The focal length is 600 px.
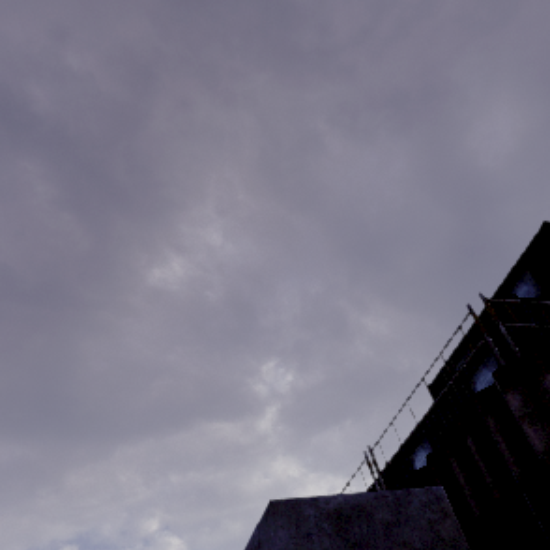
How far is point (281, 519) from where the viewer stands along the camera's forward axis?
1679mm

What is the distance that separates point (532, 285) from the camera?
1377cm

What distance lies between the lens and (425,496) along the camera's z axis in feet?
6.14

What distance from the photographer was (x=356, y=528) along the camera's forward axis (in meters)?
1.72

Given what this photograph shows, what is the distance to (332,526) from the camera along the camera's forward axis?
1702mm

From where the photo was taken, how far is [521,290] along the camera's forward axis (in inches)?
555

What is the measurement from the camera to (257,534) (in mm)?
1809

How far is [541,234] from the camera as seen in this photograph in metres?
13.7

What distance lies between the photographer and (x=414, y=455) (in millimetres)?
13423
